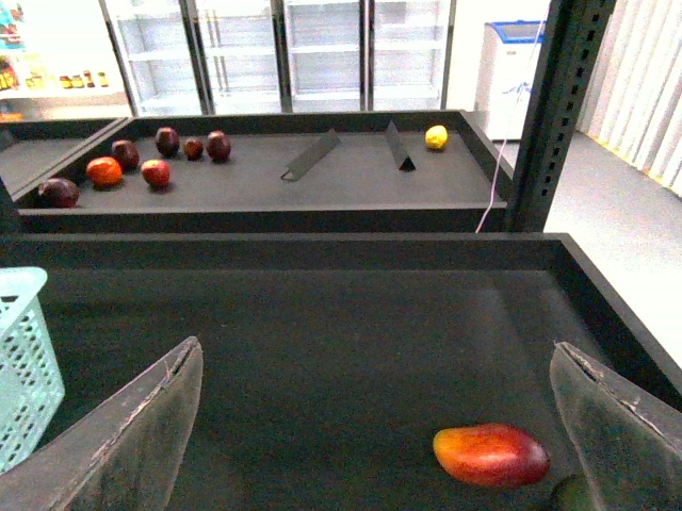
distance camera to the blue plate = not found
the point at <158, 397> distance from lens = 0.078 m
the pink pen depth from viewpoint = not in frame
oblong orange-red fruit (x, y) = <491, 456>
